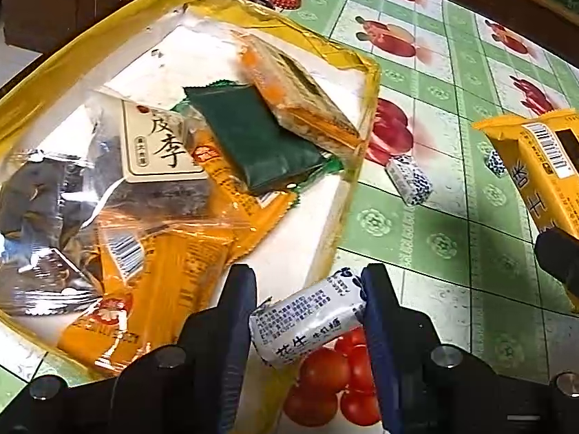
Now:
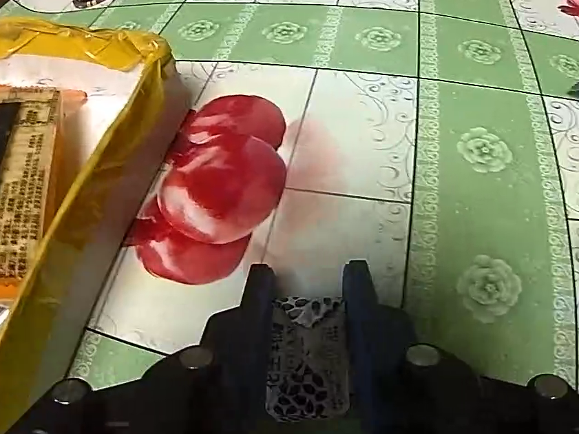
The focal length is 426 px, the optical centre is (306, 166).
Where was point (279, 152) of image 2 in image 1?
[408, 128]
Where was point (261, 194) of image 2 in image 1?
[404, 141]
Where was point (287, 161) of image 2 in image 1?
[412, 132]
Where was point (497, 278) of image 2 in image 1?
[497, 193]
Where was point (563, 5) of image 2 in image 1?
[523, 101]
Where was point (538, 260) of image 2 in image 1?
[511, 193]
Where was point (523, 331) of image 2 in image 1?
[508, 213]
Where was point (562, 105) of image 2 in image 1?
hidden
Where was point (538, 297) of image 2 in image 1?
[512, 204]
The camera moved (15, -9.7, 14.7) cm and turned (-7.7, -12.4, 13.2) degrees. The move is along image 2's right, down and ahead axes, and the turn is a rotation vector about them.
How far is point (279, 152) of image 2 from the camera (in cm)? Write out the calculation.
Match in image 1: (408, 128)
Lens distortion: small
Corrected for the turn = (408, 128) rotated by (7.7, 12.4, -13.2) degrees = (496, 28)
Disparity in x = 496 - 279 = 217 px
Pixels from centre = 496 - 306 = 190 px
Depth = (focal length * move right - pixels from centre * move ahead) / disparity = (426 * 15 - 190 * 14.7) / 217 = (6390 - 2793) / 217 = 3597 / 217 = 16.6 cm
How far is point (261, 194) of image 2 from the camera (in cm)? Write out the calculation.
Match in image 1: (404, 141)
Lens distortion: small
Corrected for the turn = (404, 141) rotated by (7.7, 12.4, -13.2) degrees = (494, 43)
Disparity in x = 494 - 261 = 233 px
Pixels from centre = 494 - 306 = 188 px
Depth = (focal length * move right - pixels from centre * move ahead) / disparity = (426 * 15 - 188 * 14.7) / 233 = (6390 - 2763.6) / 233 = 3626.4 / 233 = 15.6 cm
